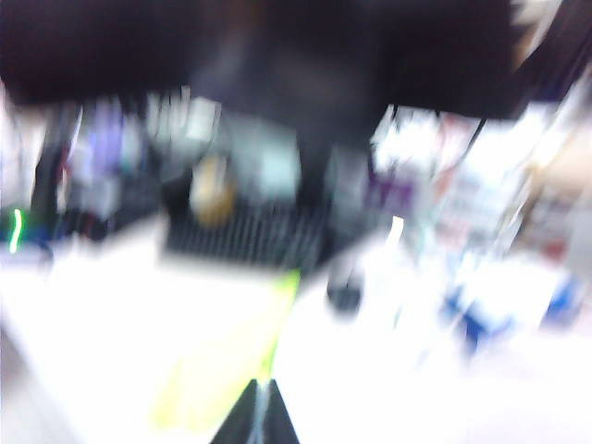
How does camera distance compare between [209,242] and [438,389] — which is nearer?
[438,389]

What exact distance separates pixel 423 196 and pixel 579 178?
23.0cm

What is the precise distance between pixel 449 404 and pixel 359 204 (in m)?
0.413

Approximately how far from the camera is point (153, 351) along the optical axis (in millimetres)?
683

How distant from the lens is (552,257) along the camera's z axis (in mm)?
675

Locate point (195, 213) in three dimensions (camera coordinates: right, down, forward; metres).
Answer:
(-0.246, -0.017, 0.979)

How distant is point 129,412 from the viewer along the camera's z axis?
592 millimetres

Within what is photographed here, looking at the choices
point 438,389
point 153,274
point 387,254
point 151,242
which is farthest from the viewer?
point 151,242

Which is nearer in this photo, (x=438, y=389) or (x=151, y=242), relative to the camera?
(x=438, y=389)

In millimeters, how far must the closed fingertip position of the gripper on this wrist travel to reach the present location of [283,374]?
537

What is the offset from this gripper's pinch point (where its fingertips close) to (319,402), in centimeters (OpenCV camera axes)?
(3.3, 20.1, 45.6)

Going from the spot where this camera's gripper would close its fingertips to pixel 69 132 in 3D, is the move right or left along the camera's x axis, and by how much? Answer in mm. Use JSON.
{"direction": "left", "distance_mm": 222}

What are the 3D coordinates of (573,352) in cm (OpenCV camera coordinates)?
(35.4, 17.2, 54.8)

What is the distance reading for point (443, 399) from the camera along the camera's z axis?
527 millimetres

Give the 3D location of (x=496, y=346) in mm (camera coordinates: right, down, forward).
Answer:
(264, 170, 572)

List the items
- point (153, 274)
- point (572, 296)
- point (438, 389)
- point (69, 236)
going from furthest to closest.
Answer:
point (153, 274)
point (572, 296)
point (438, 389)
point (69, 236)

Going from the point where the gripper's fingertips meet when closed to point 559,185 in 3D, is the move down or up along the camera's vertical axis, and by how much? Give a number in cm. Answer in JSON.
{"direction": "up", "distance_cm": 9.0}

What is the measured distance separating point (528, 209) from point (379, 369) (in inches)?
13.84

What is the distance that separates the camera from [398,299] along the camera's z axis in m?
0.686

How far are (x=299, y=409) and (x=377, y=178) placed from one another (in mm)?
420

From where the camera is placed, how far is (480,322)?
23.19 inches

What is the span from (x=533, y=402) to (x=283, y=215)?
1.863 feet

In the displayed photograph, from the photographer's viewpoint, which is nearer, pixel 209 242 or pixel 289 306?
pixel 289 306

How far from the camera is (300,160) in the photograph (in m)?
0.807

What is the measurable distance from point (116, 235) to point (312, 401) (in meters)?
0.325

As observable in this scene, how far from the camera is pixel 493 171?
2.477 feet

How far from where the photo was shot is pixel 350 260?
0.794 meters
